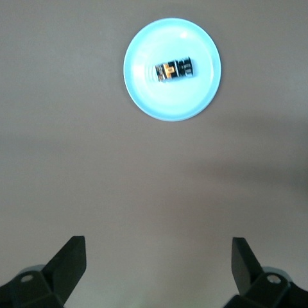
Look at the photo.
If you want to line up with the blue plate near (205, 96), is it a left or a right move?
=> right
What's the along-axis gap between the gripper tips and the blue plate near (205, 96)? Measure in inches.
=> approx. 13.3 inches
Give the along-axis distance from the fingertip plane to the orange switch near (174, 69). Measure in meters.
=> approx. 0.309 meters
